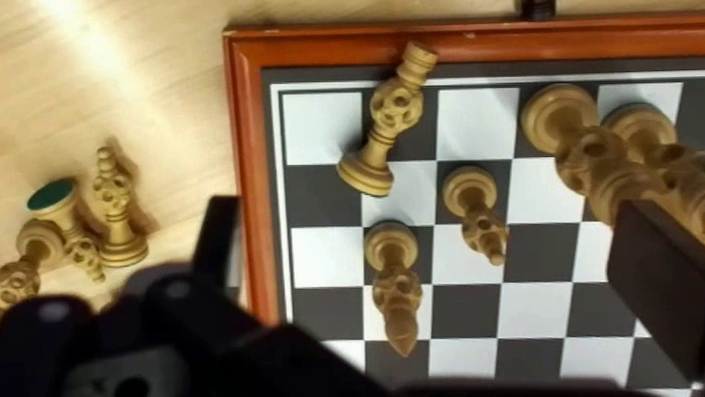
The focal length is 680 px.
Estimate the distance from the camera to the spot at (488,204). about 354 mm
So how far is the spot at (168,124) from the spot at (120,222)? about 63 mm
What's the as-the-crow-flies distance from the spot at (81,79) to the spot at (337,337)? about 204 mm
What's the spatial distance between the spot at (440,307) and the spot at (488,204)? about 74 mm
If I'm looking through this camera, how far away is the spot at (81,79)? about 350 mm
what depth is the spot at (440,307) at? about 395 mm
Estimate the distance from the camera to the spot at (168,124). about 363 mm
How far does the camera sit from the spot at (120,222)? about 375 mm
